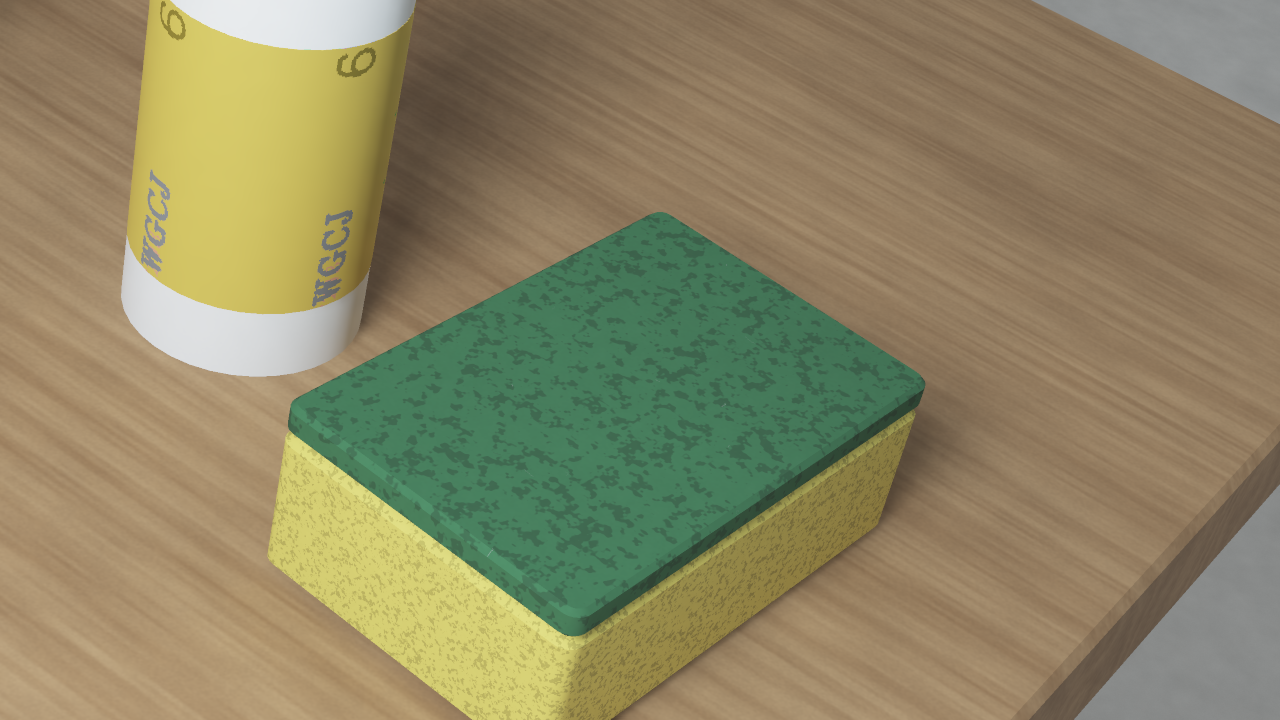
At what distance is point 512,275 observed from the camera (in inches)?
20.59

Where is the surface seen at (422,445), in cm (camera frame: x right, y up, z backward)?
(-3.6, -1.4, -41.7)

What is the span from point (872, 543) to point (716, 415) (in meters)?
0.056

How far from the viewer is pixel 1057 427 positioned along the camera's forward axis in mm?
520

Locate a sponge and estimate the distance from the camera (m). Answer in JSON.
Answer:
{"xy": [589, 474], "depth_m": 0.419}

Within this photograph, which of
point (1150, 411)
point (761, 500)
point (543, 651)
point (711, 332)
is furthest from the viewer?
point (1150, 411)

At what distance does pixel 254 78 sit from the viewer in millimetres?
440

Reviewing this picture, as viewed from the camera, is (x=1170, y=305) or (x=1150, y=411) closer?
(x=1150, y=411)

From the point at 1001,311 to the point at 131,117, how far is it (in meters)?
0.192

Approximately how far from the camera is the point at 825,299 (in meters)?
0.539

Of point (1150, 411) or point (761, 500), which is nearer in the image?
point (761, 500)

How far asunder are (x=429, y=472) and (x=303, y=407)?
2.5 cm

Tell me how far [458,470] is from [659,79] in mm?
206

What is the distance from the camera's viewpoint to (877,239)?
562mm

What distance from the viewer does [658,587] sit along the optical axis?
0.412 m

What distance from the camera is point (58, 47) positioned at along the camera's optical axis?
55.6 centimetres

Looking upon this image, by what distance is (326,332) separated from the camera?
1.582 feet

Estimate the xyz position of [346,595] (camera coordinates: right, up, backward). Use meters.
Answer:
(-0.050, -0.040, -0.427)
